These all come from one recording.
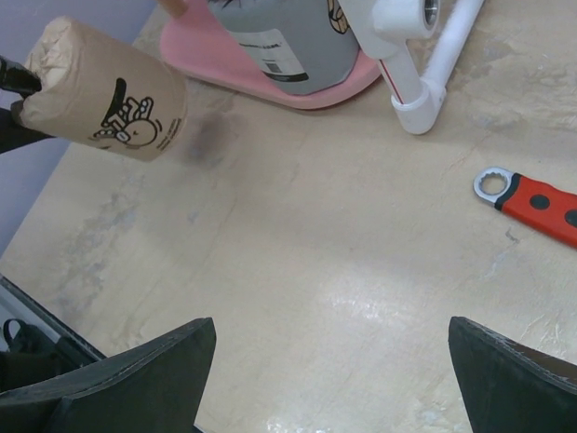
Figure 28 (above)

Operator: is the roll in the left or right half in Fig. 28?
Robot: left
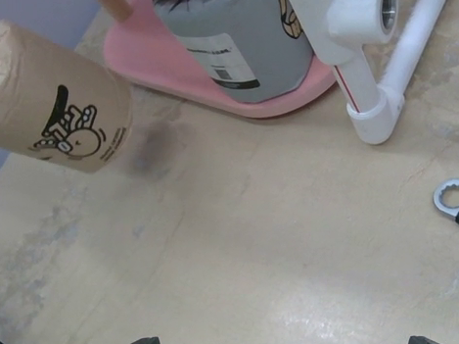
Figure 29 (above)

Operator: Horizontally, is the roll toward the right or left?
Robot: left
